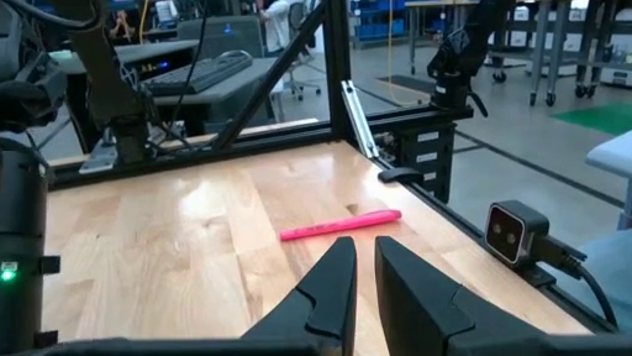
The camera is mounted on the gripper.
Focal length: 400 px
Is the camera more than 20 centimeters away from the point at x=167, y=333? yes
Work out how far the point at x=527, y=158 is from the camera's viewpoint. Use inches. 99.0 inches
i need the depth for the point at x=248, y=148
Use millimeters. 702 millimeters
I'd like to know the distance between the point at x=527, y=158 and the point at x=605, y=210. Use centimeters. 70.3 centimeters
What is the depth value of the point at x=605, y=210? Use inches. 73.7 inches
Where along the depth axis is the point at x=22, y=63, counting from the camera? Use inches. 9.9 inches
